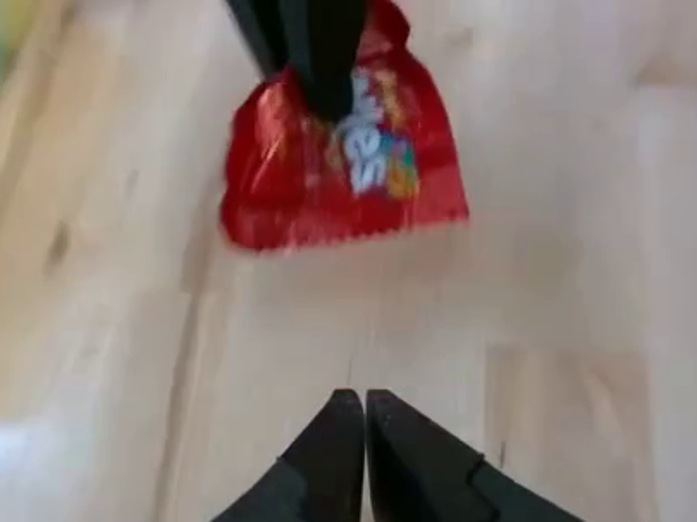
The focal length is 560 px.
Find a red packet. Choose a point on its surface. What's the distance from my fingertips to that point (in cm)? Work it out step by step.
Where the fingertips would meet: pixel (364, 412), depth ≈ 11.0 cm
Red packet: pixel (351, 180), depth ≈ 15.3 cm
Forward = object depth - fingertip depth = 15.3 - 11.0 = 4.3 cm
Right of the fingertips ≈ 0.1 cm
Down from the fingertips ≈ -5.6 cm
Straight-line distance = sqrt(forward^2 + right^2 + down^2) = sqrt(4.3^2 + 0.1^2 + (-5.6)^2) = 7.1 cm
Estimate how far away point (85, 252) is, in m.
0.225
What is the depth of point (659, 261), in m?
0.163
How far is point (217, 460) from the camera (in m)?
0.177
